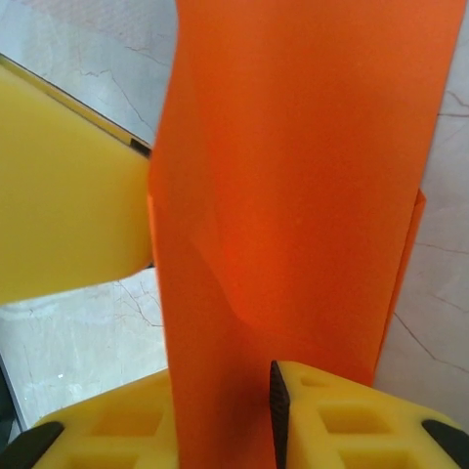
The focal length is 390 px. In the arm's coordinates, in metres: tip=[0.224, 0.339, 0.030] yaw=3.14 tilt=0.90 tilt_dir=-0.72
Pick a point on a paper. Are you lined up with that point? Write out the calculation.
Paper: pixel (297, 176)
Where the gripper would land if lowered straight down: (290, 364)
Offset right in the image: about 0.011 m
Offset up in the image: about 0.051 m
Image right, in the arm's axes = (cos(yaw), sin(yaw)) = (cos(3.14), sin(3.14)) = (-1.000, 0.002)
Image up, in the arm's axes = (-sin(yaw), cos(yaw)) = (-0.002, -1.000)
Move = offset right * image right + offset up * image up = 0.011 * (-1.000, 0.002) + 0.051 * (-0.002, -1.000) = (-0.011, -0.051) m
New position = tip + move = (0.224, 0.339) + (-0.011, -0.051) = (0.213, 0.288) m
Length of the move = sqrt((-0.011)^2 + (-0.051)^2) = 0.052 m
Lined up (within 0.02 m)? 0.052 >= 0.02, so no
